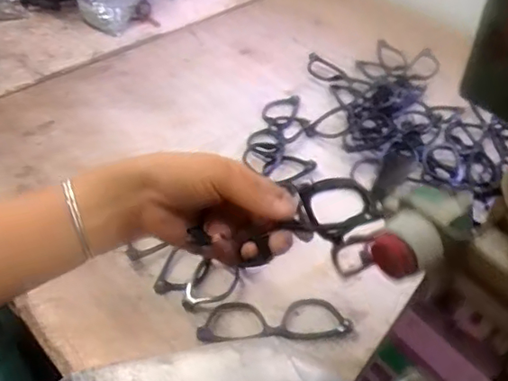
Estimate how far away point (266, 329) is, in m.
0.552
